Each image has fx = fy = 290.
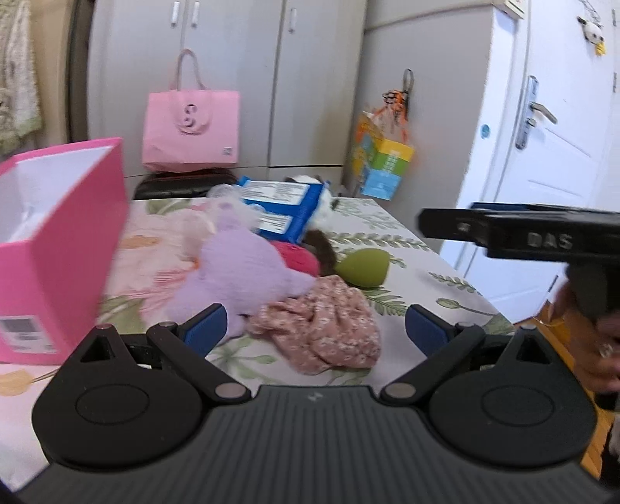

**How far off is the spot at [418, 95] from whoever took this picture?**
76.7 cm.

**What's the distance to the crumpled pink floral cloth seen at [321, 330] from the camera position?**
19.0 cm.

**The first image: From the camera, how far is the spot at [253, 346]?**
20.9 cm.

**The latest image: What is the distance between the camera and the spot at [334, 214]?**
44.2 cm.

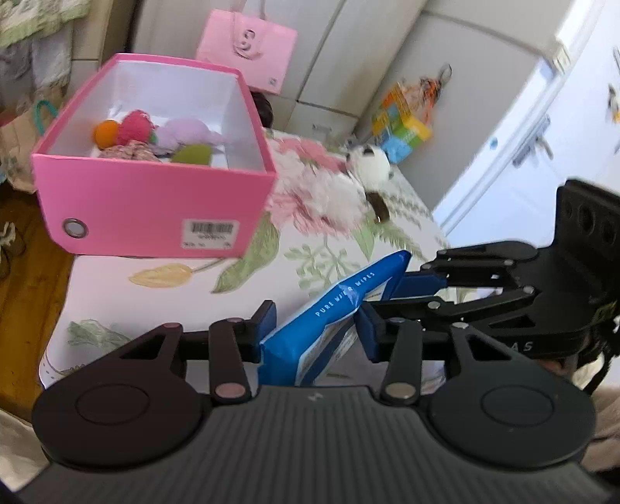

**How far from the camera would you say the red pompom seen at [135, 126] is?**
27.9 cm.

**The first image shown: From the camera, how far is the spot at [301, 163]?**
116.4 cm.

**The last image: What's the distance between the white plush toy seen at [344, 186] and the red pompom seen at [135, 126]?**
28.8 cm.

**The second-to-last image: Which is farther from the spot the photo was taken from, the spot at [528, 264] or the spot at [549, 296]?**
The spot at [549, 296].

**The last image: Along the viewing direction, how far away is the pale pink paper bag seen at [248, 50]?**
79.2 cm.

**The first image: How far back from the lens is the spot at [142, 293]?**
23.4 cm.

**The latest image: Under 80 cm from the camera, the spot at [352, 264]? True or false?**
True.

